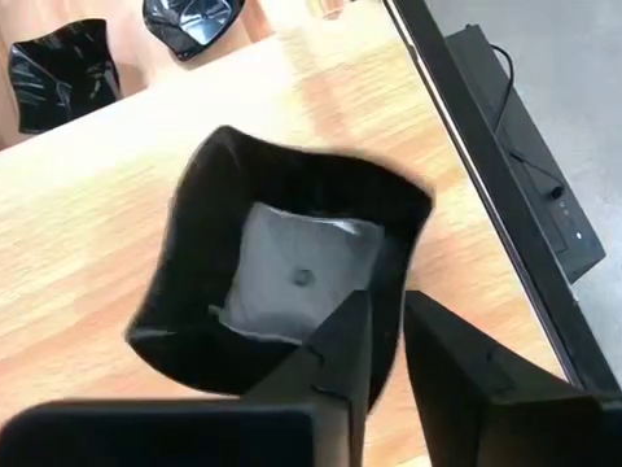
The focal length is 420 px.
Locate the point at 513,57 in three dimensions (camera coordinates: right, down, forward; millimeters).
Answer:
(603, -522, 1194)

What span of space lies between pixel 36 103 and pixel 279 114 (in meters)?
0.294

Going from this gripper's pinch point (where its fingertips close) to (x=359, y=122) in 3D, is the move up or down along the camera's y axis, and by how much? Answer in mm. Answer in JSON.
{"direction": "up", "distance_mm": 67}

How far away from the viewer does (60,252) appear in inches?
7.52

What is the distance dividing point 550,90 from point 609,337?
27.70 inches

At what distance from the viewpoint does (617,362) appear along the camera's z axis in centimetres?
98.6

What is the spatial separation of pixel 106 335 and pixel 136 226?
0.152 ft

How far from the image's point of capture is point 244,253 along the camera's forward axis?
0.171 meters

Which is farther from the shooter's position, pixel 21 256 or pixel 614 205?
pixel 614 205

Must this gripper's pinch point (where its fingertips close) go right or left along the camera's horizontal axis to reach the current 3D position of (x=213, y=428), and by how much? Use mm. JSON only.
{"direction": "left", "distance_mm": 29}

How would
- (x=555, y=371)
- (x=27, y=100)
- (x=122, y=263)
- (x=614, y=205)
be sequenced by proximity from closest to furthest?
(x=555, y=371)
(x=122, y=263)
(x=27, y=100)
(x=614, y=205)

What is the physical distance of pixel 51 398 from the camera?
0.609ft

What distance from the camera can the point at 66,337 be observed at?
184mm

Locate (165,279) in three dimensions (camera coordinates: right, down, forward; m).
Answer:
(-0.051, 0.016, 0.153)

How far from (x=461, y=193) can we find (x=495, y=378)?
123mm

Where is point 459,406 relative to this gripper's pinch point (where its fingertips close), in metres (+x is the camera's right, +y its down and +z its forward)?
(0.003, 0.008, -0.044)

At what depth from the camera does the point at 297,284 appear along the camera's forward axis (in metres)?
0.168

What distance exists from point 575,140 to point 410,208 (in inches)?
47.73

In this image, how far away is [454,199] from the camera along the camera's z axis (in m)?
0.170

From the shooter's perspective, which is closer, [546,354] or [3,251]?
[546,354]

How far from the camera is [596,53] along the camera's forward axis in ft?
3.789

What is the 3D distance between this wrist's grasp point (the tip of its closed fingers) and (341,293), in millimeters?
59

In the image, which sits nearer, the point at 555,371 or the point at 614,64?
the point at 555,371

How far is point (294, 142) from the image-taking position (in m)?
0.181

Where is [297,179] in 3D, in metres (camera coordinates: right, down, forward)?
(-0.005, -0.022, 0.174)

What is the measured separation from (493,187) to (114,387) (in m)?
0.168

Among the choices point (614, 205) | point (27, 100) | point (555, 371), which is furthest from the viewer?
point (614, 205)
